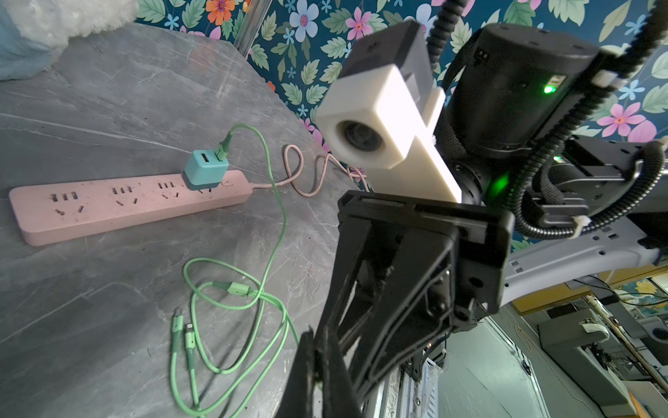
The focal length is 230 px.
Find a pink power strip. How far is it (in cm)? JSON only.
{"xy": [66, 211], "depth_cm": 20.7}
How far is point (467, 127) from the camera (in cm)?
14.8
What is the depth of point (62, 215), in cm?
20.4
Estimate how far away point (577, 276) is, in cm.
29.6
